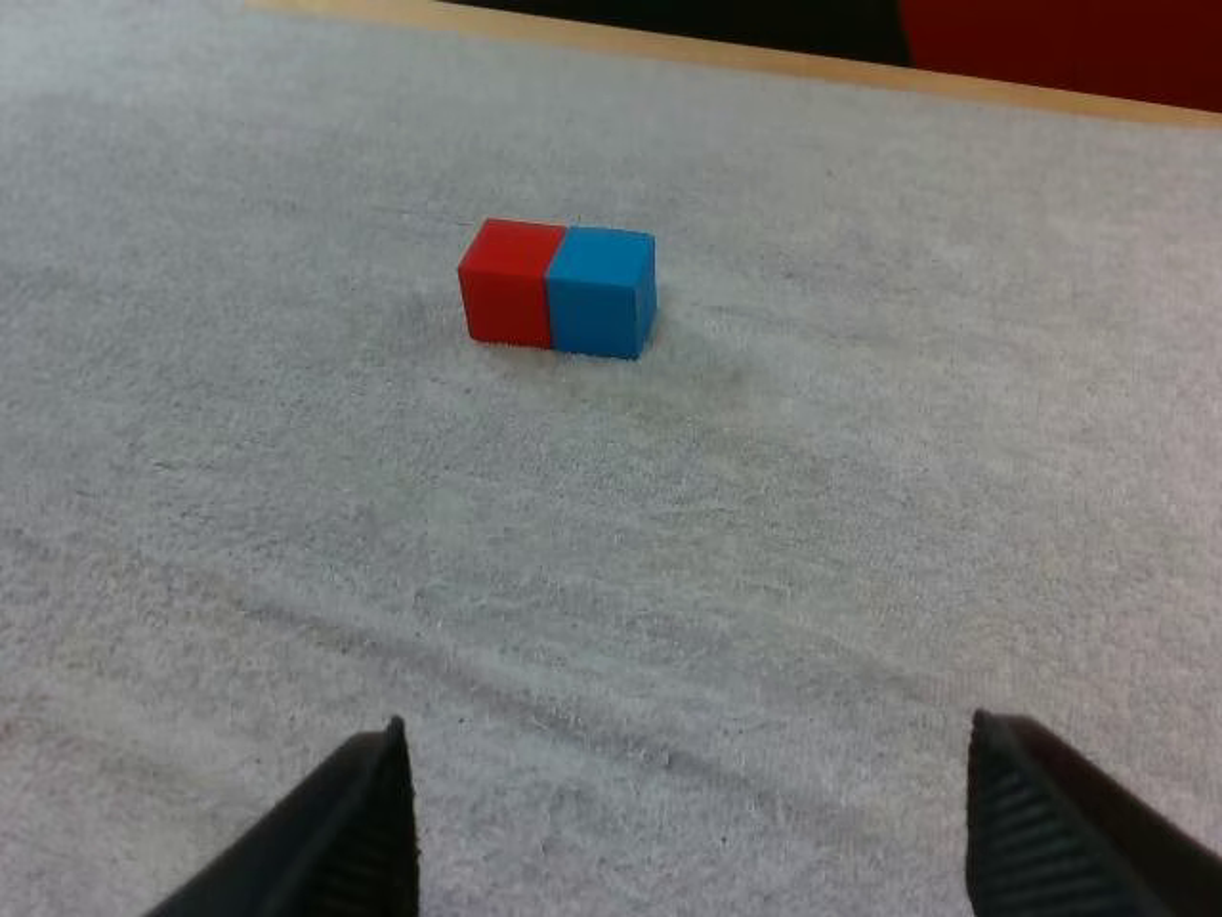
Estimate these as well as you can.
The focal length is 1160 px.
max dimension of the red cube at (x=503, y=272) ... 54 mm
the red cube at (x=503, y=272) est. width ... 38 mm
estimated width of the blue cube at (x=600, y=276) ... 49 mm
